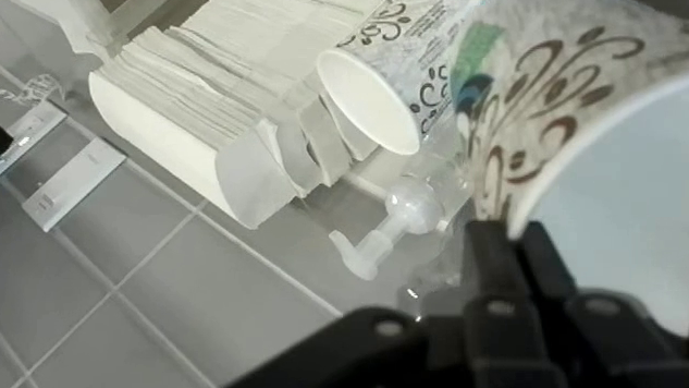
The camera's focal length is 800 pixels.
Relative to the camera, the surface at (x=433, y=153) sits at a depth of 56.1 cm.
The surface at (x=49, y=77) appears at a camera distance of 103.5 cm.
Between the surface at (x=110, y=189) and the cup at (x=557, y=74), the one that comes first in depth is the cup at (x=557, y=74).
The surface at (x=126, y=283) lies at roughly 71.9 cm from the camera.
The camera is separated from the surface at (x=267, y=328) by 62.2 cm.
Between the surface at (x=300, y=144) and the surface at (x=653, y=194), the one that comes first in depth is the surface at (x=653, y=194).
